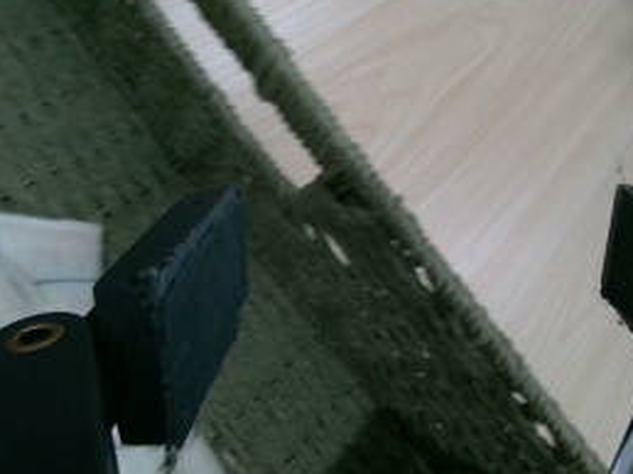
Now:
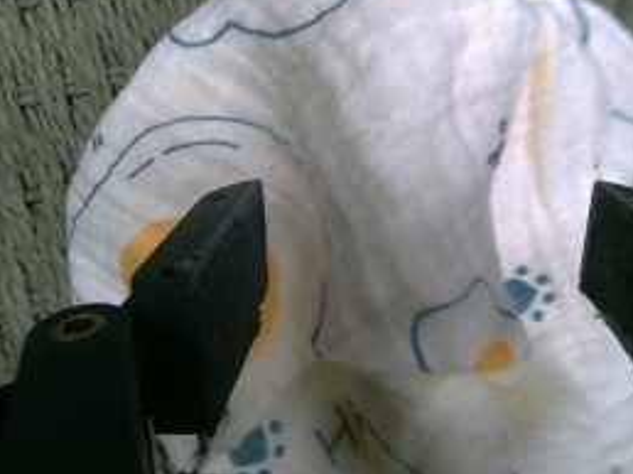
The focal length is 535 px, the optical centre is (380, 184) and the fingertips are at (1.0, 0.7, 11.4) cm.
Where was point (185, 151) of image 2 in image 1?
out of view
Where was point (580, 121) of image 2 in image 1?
out of view
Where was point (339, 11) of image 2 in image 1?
out of view
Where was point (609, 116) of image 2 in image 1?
[36, 285]
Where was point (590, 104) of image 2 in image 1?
out of view
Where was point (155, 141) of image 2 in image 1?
out of view
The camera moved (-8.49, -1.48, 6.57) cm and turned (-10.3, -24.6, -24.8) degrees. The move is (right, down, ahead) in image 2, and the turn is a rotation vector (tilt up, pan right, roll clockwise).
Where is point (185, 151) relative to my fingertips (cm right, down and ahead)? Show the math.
Match in image 1: out of view, so can't triangulate
Estimated depth ≈ 11.4 cm
Right of the camera = (x − centre x) × depth / focal length = (185 − 380) × 11.4 / 535 = -4.2 cm
Down from the camera = (y − centre y) × depth / focal length = (151 − 184) × 11.4 / 535 = -0.7 cm
From the fingertips = (right, down, depth) − fingertips = (-4.2, -0.7, 11.4) − (1.0, 0.7, 11.4) = (-5.2, -1.4, 0.0) cm
Between the fingers? no
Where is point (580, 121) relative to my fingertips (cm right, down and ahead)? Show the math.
Match in image 1: out of view, so can't triangulate
Estimated depth ≈ 12.4 cm
Right of the camera = (x − centre x) × depth / focal length = (580 − 380) × 12.4 / 535 = 4.6 cm
Down from the camera = (y − centre y) × depth / focal length = (121 − 184) × 12.4 / 535 = -1.5 cm
From the fingertips = (right, down, depth) − fingertips = (4.6, -1.5, 12.4) − (1.0, 0.7, 11.4) = (3.6, -2.2, 1.0) cm
Between the fingers? no
